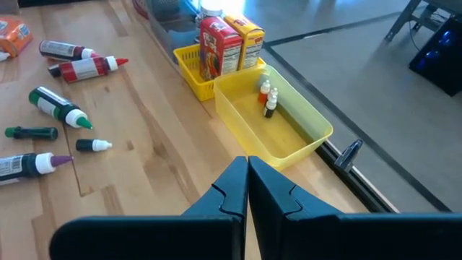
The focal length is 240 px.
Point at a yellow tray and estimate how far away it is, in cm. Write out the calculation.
Pixel: (289, 137)
Opposite edges: (238, 143), (293, 87)
Span in the image = √((293 − 238)² + (143 − 87)²) = 78 px
True span ≈ 13.9 cm
Distance = focal length × true span / span in the image = 240 × 13.9 / 78 = 42.8 cm
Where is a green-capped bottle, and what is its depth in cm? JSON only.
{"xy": [58, 107], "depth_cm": 36.2}
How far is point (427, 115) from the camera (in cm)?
181.2
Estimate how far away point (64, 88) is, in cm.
43.1
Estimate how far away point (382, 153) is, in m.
1.52
